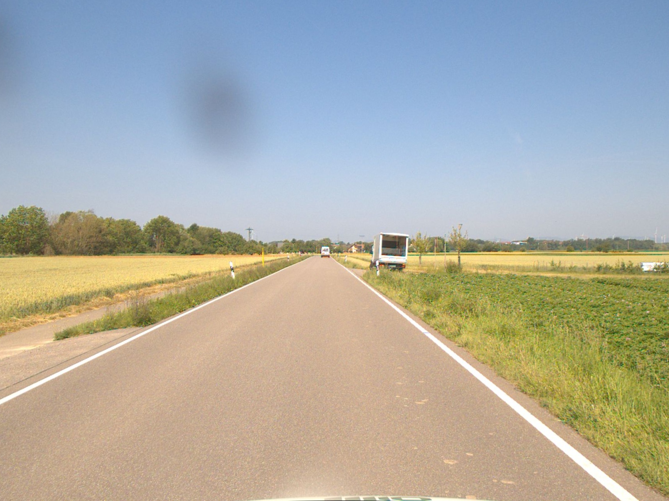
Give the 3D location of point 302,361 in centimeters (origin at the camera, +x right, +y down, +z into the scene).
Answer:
(-43, 143, 914)

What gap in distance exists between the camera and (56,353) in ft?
36.5

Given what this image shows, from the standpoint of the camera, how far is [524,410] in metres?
6.51

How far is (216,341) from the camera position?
37.3 ft

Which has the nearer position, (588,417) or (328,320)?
(588,417)

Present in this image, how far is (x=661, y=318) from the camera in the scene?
1602 cm

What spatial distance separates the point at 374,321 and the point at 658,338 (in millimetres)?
5451

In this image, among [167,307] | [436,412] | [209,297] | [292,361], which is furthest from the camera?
[209,297]

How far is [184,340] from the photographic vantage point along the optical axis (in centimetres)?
1169

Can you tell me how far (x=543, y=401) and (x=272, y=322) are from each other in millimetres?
7757

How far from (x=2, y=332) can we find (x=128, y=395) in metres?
10.3

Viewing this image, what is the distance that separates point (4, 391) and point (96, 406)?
1.64 m

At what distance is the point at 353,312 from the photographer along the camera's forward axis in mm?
16131

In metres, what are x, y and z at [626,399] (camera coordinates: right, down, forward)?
(2.73, 1.34, 6.30)

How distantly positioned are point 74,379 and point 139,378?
90 centimetres

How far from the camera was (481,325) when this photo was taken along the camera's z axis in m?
12.2

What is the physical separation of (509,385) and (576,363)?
2.52 ft

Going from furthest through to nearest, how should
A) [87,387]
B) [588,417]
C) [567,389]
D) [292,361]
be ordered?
[292,361], [87,387], [567,389], [588,417]

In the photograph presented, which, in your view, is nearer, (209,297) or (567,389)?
(567,389)

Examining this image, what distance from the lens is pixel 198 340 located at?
1162 centimetres

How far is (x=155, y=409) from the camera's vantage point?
664cm

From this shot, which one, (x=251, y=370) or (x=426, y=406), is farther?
(x=251, y=370)

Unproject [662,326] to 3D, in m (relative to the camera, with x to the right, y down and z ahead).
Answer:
(7.04, 1.55, 14.43)
